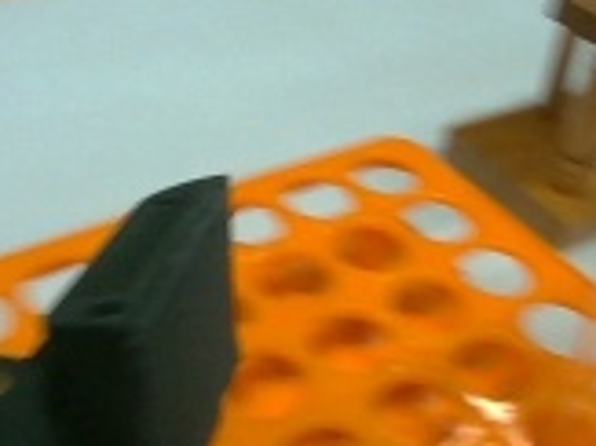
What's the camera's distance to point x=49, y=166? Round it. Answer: Maybe 29 cm.
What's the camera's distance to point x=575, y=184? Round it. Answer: Maybe 27 cm.
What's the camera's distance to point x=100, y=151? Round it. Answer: Maybe 30 cm.
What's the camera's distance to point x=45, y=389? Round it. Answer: Maybe 7 cm.
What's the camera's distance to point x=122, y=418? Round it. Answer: Maybe 7 cm.
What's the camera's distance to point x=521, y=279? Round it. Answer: Maybe 27 cm.
